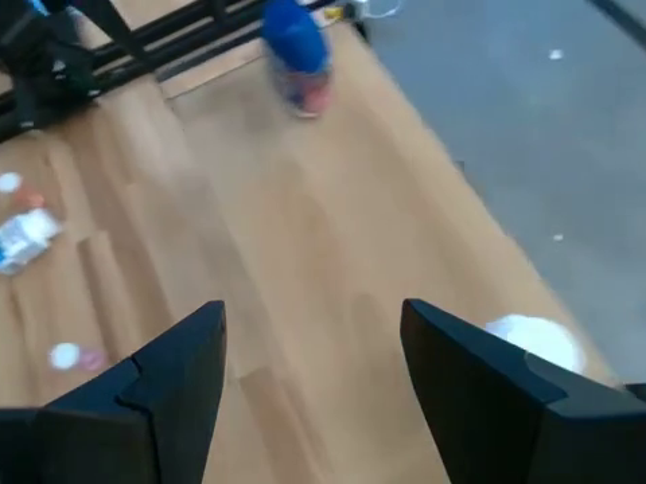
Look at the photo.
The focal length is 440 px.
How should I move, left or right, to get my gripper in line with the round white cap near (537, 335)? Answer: right
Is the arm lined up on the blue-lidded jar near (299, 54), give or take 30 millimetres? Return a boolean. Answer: False
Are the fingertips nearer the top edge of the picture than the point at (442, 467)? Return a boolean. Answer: True
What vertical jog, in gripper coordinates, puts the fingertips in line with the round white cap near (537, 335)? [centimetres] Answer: down: 7.0
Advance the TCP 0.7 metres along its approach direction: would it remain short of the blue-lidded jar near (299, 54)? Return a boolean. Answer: False
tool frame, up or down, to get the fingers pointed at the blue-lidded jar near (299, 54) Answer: up
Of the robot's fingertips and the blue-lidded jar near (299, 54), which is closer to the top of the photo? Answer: The blue-lidded jar near (299, 54)
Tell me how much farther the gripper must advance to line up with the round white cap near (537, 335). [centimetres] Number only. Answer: 9.9
